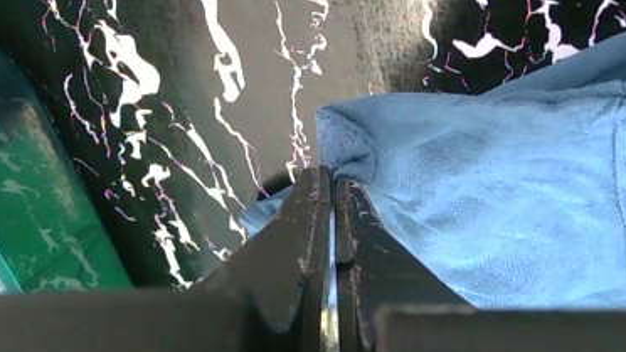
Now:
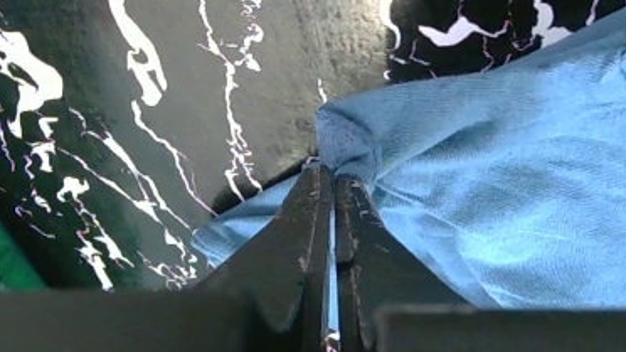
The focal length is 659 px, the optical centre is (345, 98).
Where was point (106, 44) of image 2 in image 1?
[199, 48]
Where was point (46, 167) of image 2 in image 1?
[136, 154]
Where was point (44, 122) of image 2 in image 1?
[140, 114]
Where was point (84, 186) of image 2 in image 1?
[166, 172]
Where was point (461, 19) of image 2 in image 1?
[487, 35]
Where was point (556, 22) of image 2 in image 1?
[563, 40]
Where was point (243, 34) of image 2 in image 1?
[310, 42]
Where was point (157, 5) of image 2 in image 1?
[243, 17]
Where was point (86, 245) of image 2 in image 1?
[161, 228]
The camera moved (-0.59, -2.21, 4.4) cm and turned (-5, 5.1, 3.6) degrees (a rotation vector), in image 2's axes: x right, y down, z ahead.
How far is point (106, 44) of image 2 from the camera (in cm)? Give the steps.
Match in image 1: (199, 48)
Lens distortion: small
With the camera's turn undone = (199, 48) rotated by (5, -5.1, -3.6) degrees = (129, -1)
Disparity in y = -1 - 44 = -45 px
Pixels from centre = -1 - 98 = -99 px
Depth = (focal length * move down - pixels from centre * move ahead) / disparity = (659 * (-2.21) - (-99) * 4.4) / (-45) = (-1456.39 - (-435.6)) / (-45) = -1020.79 / (-45) = 22.7 cm
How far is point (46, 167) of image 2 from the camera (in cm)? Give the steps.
Match in image 1: (136, 154)
Lens distortion: small
With the camera's turn undone = (136, 154) rotated by (5, -5.1, -3.6) degrees = (73, 112)
Disparity in y = 112 - 167 = -55 px
Pixels from centre = 112 - 98 = 14 px
Depth = (focal length * move down - pixels from centre * move ahead) / disparity = (659 * (-2.21) - 14 * 4.4) / (-55) = (-1456.39 - 61.6) / (-55) = -1517.99 / (-55) = 27.6 cm
